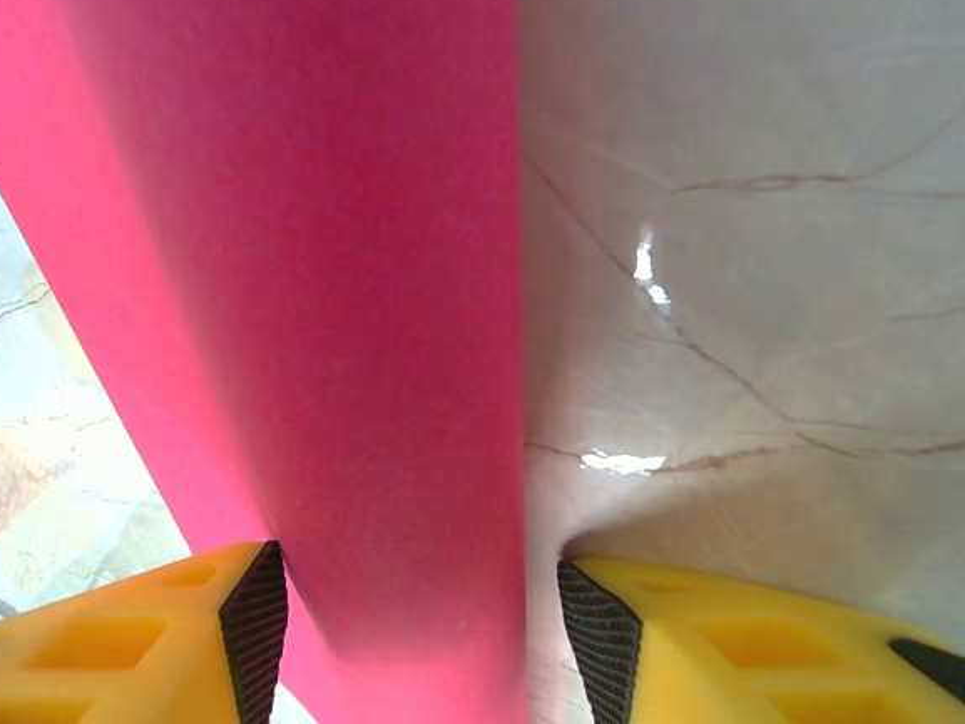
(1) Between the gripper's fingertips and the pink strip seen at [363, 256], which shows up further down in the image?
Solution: the gripper's fingertips
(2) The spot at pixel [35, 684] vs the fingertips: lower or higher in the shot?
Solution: lower
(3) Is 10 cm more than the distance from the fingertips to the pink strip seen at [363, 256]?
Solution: yes
